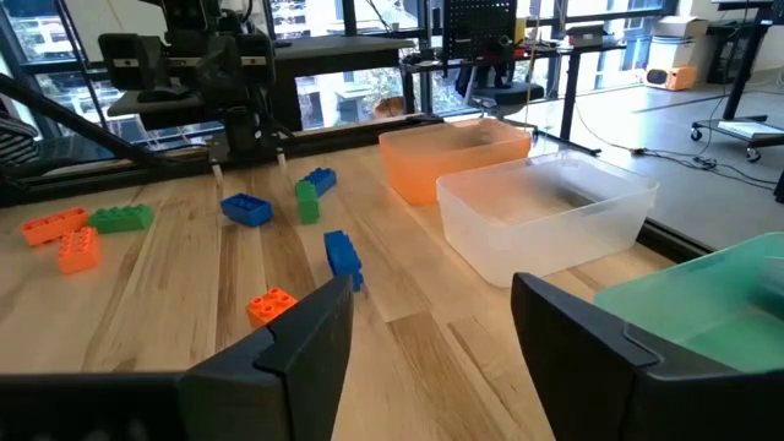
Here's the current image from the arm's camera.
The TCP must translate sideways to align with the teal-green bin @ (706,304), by 21 cm to the right.
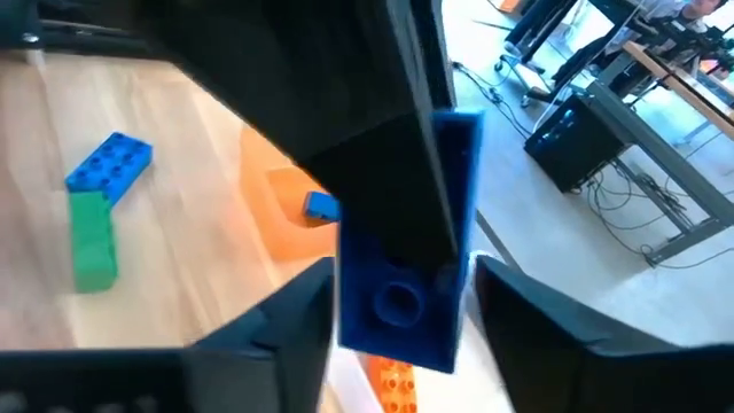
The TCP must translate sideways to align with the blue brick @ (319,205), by 6 cm to the left.
